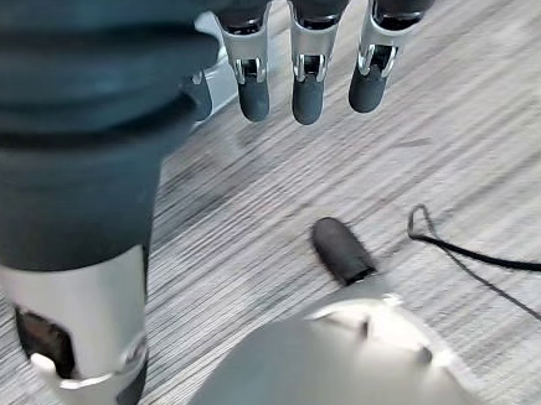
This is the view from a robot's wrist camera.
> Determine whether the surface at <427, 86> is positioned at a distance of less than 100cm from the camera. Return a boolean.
true
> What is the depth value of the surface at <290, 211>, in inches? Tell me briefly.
The surface at <290, 211> has a depth from the camera of 23.3in.
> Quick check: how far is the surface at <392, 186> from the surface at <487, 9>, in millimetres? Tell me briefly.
The actual distance between the surface at <392, 186> and the surface at <487, 9> is close to 305mm.
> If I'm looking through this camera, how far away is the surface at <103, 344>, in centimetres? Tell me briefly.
Seen from the camera, the surface at <103, 344> lies at a depth of 6.5cm.
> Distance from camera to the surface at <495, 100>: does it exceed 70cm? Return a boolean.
false
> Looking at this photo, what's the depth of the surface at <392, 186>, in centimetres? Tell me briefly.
From where the picture was taken, the surface at <392, 186> is about 57.9cm away.
